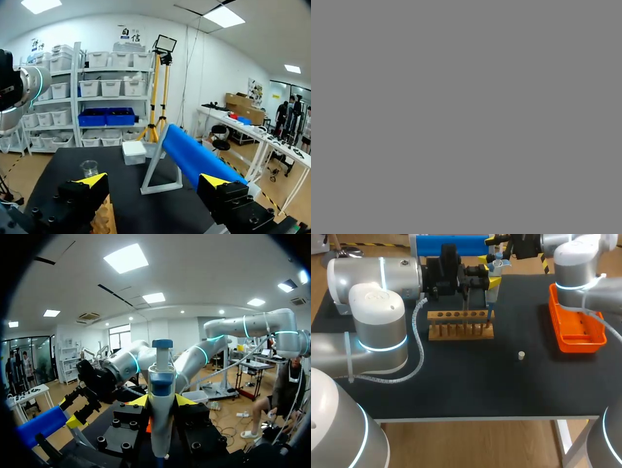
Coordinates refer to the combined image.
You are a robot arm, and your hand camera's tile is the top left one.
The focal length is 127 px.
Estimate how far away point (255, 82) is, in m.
3.062
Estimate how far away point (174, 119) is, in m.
2.688
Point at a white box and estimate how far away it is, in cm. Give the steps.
Location: (135, 151)
Edge pixels: (122, 154), (146, 150)
Size in the image = √((146 - 122)² + (154 - 150)²) = 24 px
Physical size ≈ 11.5 cm
Depth = focal length × physical size / size in the image = 127 × 11.5 / 24 = 60.9 cm
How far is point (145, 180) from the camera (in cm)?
41.4
